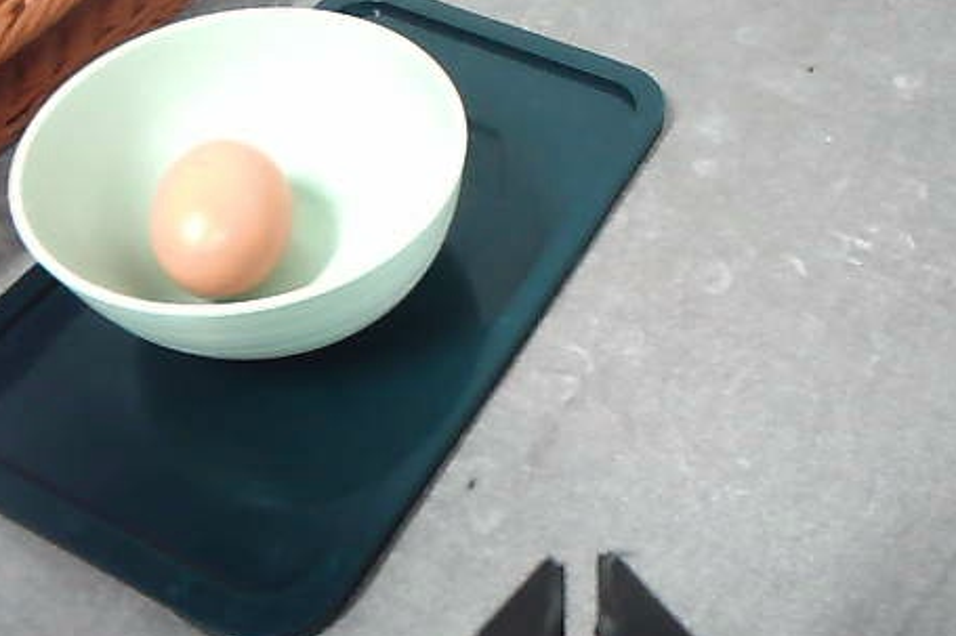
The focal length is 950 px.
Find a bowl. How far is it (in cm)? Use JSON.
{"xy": [330, 91], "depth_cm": 33.9}
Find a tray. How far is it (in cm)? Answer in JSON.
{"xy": [240, 490], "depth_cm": 29.0}
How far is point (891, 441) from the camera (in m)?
0.308
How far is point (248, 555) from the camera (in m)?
0.277
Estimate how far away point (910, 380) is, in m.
0.321
